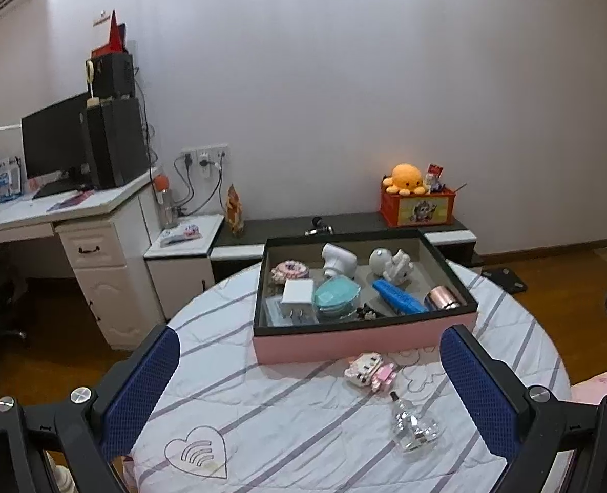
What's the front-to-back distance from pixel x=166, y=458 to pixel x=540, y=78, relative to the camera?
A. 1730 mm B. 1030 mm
B
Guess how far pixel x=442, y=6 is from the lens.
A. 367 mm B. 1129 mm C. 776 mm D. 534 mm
B
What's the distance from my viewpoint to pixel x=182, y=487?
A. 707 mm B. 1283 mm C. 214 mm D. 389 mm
C
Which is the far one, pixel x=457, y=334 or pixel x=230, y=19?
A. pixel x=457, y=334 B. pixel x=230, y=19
B
